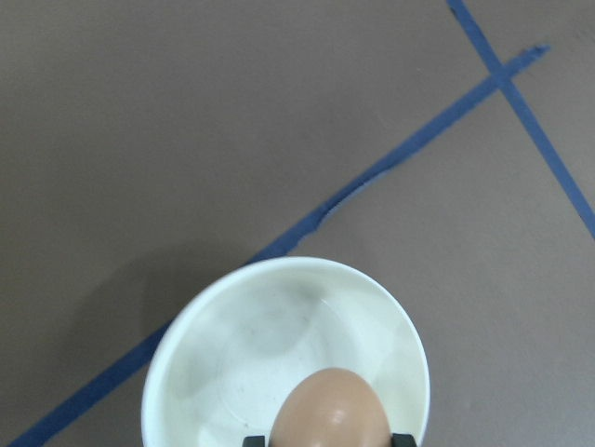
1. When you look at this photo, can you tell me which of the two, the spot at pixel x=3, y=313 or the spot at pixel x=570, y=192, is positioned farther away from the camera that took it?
spot at pixel x=570, y=192
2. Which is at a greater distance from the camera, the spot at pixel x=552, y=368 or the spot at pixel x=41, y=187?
spot at pixel x=552, y=368
